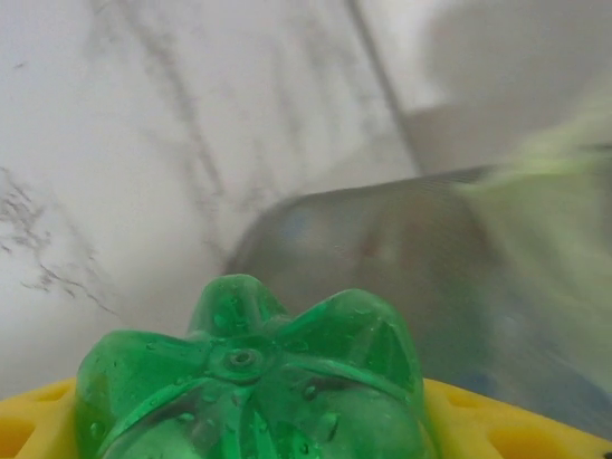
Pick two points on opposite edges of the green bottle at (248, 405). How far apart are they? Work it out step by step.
True span ≈ 6.3 cm
Endpoints: (77, 405), (423, 405)
Apparent span = 423 - 77 = 346 px
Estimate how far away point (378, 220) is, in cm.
24.0
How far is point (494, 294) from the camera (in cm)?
17.4
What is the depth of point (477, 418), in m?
0.073
